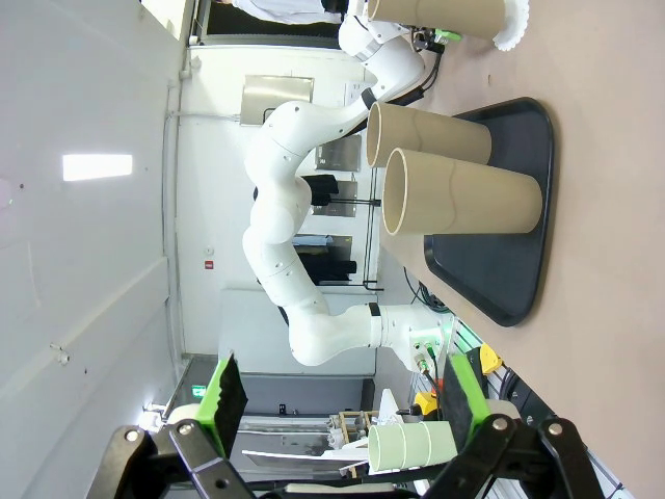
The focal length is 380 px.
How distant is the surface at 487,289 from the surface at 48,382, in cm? About 247.7 cm.
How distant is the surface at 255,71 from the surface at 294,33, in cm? About 73.2 cm.
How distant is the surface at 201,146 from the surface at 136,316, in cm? About 215.9 cm.
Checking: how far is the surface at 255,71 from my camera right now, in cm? About 414.0 cm.
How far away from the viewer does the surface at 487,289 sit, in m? About 0.463 m.
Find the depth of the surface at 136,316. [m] About 3.243 m.
